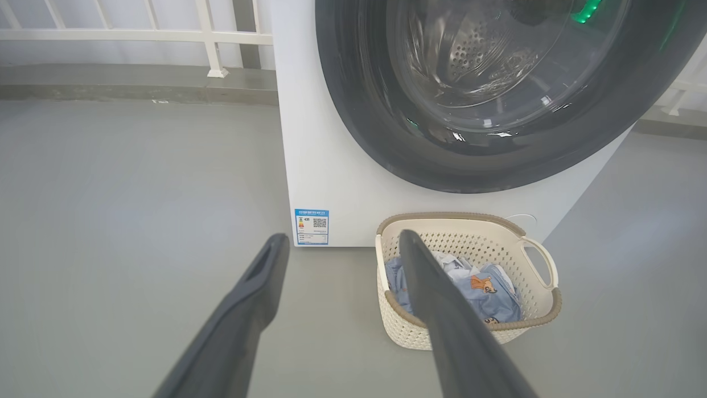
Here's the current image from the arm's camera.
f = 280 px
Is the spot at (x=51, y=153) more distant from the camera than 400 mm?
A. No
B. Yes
B
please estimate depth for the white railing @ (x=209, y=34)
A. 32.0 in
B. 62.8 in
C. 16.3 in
A
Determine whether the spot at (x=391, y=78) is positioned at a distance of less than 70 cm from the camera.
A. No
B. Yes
B
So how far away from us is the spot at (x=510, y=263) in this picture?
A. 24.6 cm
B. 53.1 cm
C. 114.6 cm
B
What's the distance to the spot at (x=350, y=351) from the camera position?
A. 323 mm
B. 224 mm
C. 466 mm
C
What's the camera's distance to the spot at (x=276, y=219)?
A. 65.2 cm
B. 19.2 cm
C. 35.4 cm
A
